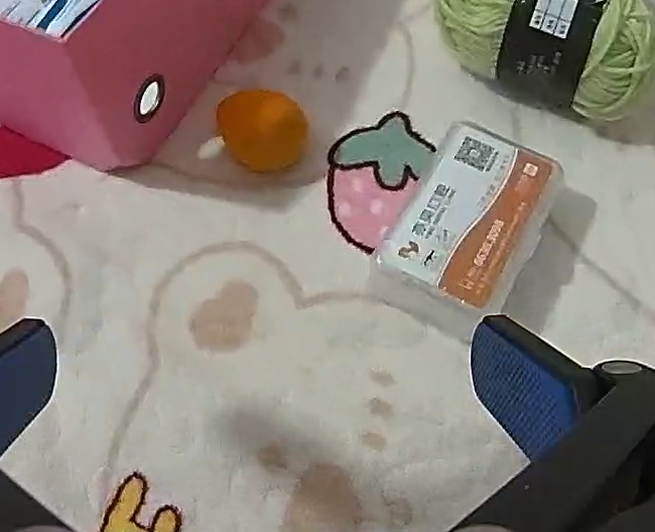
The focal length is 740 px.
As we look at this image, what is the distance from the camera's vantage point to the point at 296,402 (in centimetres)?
31.5

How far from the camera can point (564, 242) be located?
1.132 feet

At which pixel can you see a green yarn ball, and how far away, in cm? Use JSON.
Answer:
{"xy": [555, 26], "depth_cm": 33.1}

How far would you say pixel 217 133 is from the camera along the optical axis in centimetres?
39.0

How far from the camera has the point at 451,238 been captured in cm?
31.8

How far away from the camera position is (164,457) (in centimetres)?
30.4

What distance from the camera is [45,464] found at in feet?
0.99

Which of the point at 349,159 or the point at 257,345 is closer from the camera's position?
the point at 257,345

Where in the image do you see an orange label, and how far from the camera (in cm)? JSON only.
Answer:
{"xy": [480, 236], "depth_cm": 31.8}

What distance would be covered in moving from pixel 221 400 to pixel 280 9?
24.0cm

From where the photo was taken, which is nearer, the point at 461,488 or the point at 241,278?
the point at 461,488

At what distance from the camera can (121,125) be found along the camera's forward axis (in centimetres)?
34.6

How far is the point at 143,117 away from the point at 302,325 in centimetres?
13.1

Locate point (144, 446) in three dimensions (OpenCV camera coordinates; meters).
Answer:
(-0.076, 0.078, 0.306)

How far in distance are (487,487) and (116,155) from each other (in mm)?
230

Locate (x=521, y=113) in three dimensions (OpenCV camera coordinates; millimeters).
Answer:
(103, -78, 381)

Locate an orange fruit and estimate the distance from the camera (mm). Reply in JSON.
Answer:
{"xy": [263, 129], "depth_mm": 351}

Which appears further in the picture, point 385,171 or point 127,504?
point 385,171

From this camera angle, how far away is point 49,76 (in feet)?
1.02

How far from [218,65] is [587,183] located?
0.21 meters
